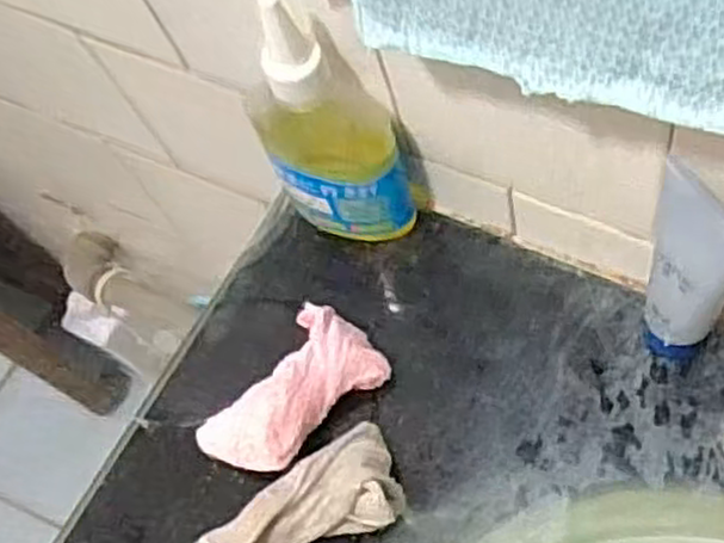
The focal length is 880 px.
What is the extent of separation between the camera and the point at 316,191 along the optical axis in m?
0.517

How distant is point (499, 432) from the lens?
485 millimetres

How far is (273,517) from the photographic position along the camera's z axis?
456mm

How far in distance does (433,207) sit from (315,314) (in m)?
0.111

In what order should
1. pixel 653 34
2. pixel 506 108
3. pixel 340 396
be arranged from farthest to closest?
1. pixel 340 396
2. pixel 506 108
3. pixel 653 34

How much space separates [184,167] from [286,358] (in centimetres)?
27.8

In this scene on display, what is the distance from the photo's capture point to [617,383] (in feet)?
1.579

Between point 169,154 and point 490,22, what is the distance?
0.432m

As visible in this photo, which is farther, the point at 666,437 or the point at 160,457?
the point at 160,457

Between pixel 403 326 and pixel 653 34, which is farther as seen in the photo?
pixel 403 326

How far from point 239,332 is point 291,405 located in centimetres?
8.7

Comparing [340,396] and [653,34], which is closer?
[653,34]

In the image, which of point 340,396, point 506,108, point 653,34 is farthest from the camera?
point 340,396

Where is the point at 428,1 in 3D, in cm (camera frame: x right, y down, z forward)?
(2.7, -9.9, 34.5)

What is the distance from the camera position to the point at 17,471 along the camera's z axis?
4.786 feet

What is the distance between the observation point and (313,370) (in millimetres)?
494

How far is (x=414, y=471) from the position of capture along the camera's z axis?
1.596 feet

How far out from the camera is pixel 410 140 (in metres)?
0.516

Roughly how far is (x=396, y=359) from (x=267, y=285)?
3.79 inches

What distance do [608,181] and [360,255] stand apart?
0.584 feet

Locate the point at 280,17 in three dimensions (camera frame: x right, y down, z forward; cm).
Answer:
(-3.3, -11.3, 43.2)

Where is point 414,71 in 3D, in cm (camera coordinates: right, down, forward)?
(2.9, -9.8, 45.5)

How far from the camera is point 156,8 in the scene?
546 mm
